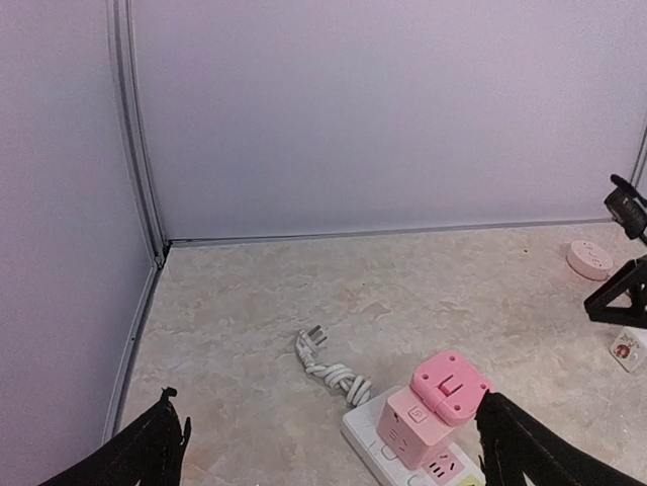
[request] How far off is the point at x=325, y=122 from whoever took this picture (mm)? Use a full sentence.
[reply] The z-distance from the camera to the point at x=325, y=122 is 565mm.
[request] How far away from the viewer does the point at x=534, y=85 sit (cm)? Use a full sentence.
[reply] The z-distance from the camera to the point at x=534, y=85 is 56.9cm.
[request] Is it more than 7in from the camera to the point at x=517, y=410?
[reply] Nope
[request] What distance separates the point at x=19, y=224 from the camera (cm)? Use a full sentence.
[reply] Seen from the camera, the point at x=19, y=224 lies at a depth of 24.6cm.
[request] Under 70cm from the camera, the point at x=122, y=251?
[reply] Yep
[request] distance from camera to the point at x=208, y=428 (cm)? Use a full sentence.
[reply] From the lens, the point at x=208, y=428 is about 33.6cm away.
